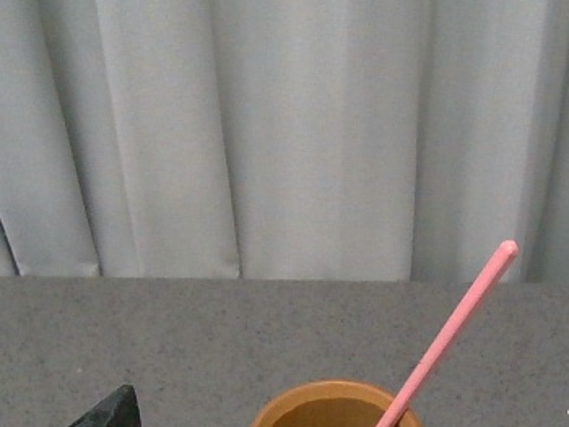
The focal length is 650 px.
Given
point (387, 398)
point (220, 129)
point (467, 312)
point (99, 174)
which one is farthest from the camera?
point (99, 174)

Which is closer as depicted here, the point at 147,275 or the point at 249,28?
the point at 249,28

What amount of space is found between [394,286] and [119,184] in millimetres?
277

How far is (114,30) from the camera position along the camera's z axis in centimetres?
52.6

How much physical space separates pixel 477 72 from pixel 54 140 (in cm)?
37.5

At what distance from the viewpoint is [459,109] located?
1.891 feet

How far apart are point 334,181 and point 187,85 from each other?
0.495ft

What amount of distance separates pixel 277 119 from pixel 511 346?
284mm

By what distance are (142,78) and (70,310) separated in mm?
225

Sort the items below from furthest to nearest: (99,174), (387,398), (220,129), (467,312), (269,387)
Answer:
(99,174)
(220,129)
(269,387)
(387,398)
(467,312)

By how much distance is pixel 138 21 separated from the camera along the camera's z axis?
0.524 metres

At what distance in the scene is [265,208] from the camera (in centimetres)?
62.9

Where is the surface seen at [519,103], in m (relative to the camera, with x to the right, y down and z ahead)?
(0.202, -0.095, 0.549)

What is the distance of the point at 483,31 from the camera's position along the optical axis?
53.8 cm

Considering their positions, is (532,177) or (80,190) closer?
(532,177)

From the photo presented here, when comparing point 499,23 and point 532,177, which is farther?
point 532,177

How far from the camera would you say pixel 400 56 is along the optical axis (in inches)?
21.11

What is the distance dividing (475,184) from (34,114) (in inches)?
15.61

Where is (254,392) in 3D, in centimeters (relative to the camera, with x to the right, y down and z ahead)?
(-2.3, 14.0, 50.0)

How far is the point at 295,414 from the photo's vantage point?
31.1cm

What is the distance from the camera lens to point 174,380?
51.7 cm

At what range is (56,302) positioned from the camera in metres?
0.623

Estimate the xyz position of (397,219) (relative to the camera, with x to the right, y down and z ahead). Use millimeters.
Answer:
(107, 6, 607)
